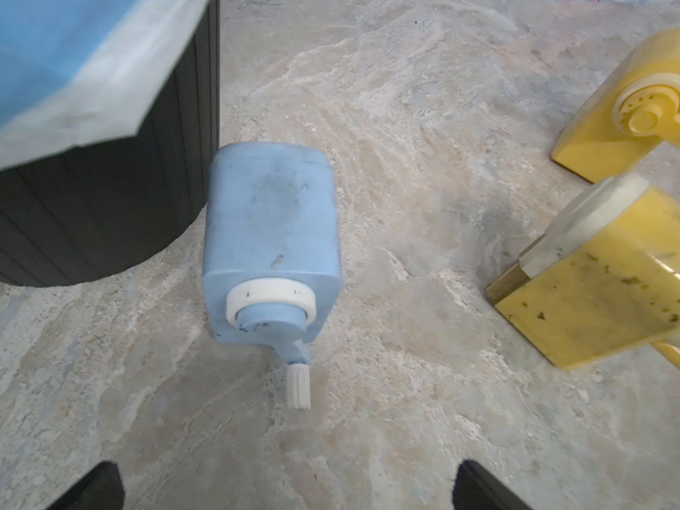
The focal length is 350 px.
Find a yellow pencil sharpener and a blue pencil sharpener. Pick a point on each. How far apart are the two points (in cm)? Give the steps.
Yellow pencil sharpener: pixel (631, 275), depth ≈ 15.0 cm
Blue pencil sharpener: pixel (273, 253), depth ≈ 12.6 cm
Offset across the image ≈ 15.3 cm
Depth offset = 15.0 − 12.6 = 2.4 cm
Straight-line distance = √(offset across the image² + depth offset²) = √(15.3² + 2.4²) = 15.5 cm
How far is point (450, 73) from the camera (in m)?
0.330
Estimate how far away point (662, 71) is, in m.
0.214
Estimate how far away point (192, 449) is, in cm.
16.5
